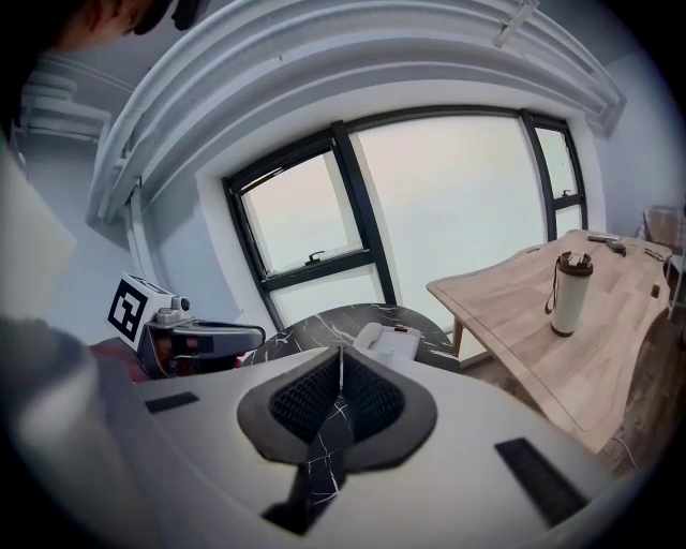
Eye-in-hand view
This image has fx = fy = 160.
### I want to know how far point [480, 189] is from the camera. Use m.
Looks like 0.894 meters.

### Let me know the depth of point [233, 291]. Use m.
Somewhere near 0.910 meters.

### How far is point [442, 265] from where the picture was taken? Use m.
That's 1.063 meters.

### What distance separates point [233, 291] from point [480, 189]? Use m.
About 1.843 meters apart.

### Tell which is farther away: point [364, 225] or point [312, 250].
Point [312, 250] sits farther back.

